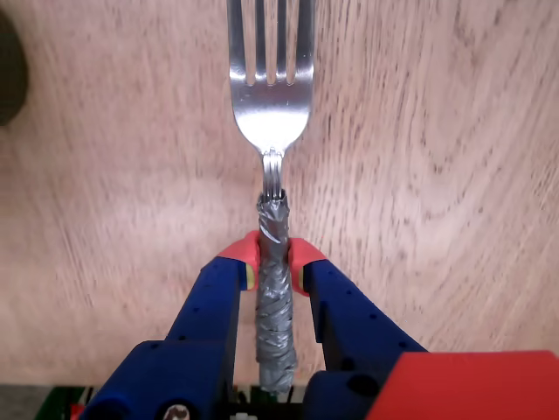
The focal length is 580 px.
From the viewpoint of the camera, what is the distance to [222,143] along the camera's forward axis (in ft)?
0.707

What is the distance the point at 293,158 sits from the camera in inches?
8.76

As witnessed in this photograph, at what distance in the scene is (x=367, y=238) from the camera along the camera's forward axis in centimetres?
24.8

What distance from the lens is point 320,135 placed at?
0.711 feet

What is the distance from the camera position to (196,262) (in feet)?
0.828

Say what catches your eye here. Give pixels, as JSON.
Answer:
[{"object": "fork", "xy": [270, 104]}]

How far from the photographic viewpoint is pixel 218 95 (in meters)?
0.204

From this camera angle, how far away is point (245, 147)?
0.710ft

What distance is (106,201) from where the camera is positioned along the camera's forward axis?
23.4 cm
